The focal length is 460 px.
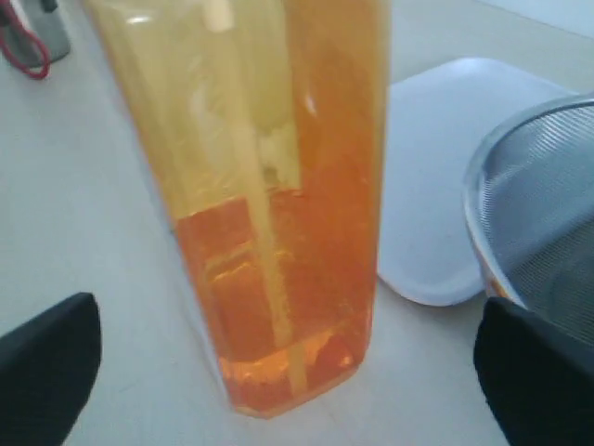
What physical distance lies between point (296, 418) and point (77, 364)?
13.8 cm

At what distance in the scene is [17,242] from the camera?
294 millimetres

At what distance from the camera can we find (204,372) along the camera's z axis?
0.223 m

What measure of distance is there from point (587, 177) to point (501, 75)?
19.7 cm

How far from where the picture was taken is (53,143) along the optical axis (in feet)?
1.245

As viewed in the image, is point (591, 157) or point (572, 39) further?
point (572, 39)

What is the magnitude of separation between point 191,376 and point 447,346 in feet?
0.416

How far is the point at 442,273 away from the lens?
0.860ft

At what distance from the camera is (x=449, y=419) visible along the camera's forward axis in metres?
0.203

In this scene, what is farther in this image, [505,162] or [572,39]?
[572,39]

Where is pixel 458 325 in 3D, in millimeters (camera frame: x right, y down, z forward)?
(84, 63, 238)

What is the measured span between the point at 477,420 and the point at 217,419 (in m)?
0.115

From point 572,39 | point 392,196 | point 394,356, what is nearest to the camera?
point 394,356

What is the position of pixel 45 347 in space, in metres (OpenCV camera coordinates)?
(-0.045, 0.026, 0.082)

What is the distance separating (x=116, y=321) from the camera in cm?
24.6

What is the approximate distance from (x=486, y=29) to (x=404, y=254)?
367 millimetres

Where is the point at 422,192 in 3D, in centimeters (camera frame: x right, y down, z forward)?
(8.7, -0.8, 31.5)

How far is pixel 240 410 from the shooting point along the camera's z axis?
0.207 meters

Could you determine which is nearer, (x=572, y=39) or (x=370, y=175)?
(x=370, y=175)

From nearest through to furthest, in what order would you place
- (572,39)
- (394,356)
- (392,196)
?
(394,356) < (392,196) < (572,39)

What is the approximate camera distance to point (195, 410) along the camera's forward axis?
0.210 m

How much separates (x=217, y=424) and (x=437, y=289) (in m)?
0.132

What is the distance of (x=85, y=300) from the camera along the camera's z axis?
0.096 m
